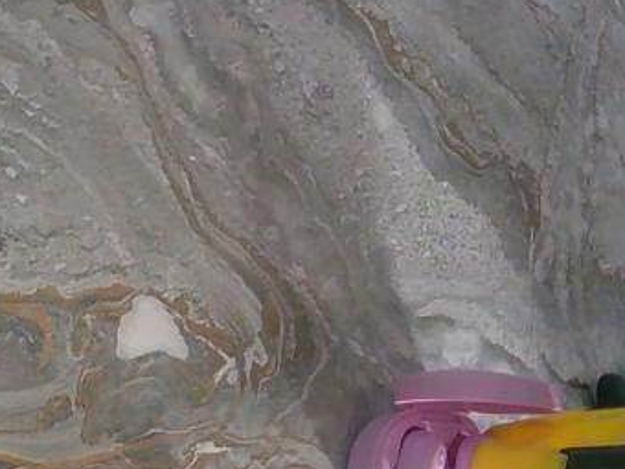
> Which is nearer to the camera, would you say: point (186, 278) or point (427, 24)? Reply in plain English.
Of point (186, 278) and point (427, 24), the shallower in depth is point (186, 278).
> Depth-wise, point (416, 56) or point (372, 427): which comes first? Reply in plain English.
For point (416, 56) versus point (372, 427), closer to the camera is point (372, 427).
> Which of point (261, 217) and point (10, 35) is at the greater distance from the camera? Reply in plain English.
Of point (261, 217) and point (10, 35), the one sitting further away is point (261, 217).
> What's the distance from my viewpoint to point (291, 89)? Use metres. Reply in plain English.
From the lens, point (291, 89) is about 0.248m away.
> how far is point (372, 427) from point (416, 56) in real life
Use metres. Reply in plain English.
Point (416, 56) and point (372, 427) sit about 0.150m from each other.
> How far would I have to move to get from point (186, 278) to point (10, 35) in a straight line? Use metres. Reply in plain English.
The straight-line distance between point (186, 278) and point (10, 35) is 0.078m.
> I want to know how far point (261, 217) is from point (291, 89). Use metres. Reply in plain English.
The distance separating point (261, 217) and point (291, 89) is roughly 0.048m.
